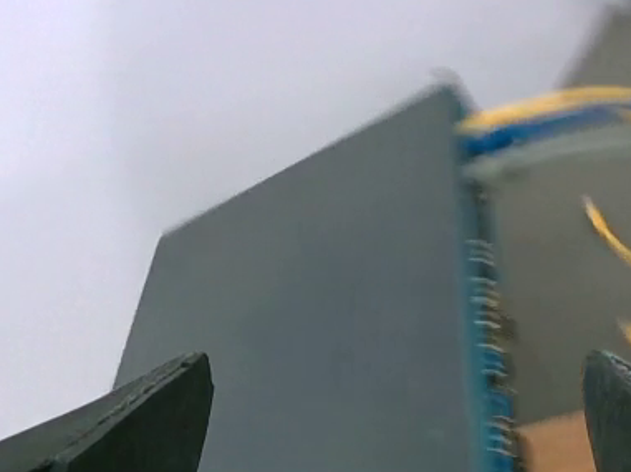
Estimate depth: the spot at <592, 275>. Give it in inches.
24.7

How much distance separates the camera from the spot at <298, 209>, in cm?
45.8

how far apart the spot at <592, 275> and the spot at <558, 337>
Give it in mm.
74

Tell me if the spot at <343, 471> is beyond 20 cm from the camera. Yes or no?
yes

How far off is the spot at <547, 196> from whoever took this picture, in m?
0.727

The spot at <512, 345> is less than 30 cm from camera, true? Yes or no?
no

